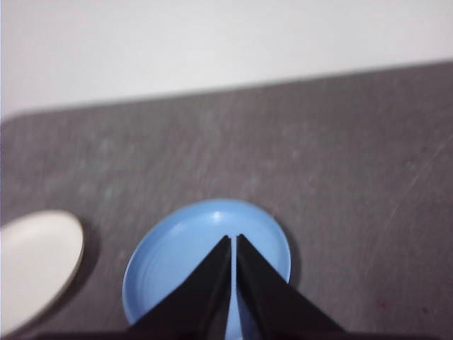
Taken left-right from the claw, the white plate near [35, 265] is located 11.0 in left.
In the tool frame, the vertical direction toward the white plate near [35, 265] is down.
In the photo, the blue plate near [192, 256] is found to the left of the gripper.
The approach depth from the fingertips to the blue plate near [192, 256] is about 9.4 in.
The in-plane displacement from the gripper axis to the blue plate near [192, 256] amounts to 2.0 in left and 7.1 in down.
